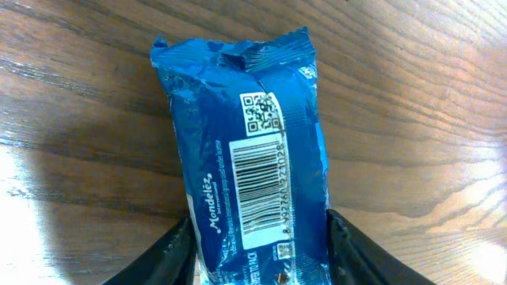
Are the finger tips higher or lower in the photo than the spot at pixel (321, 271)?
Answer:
In the photo, the finger tips appear higher than the spot at pixel (321, 271).
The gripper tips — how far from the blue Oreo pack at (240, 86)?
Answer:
It measures 2.2 in.
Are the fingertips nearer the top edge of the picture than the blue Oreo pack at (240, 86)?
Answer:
No.
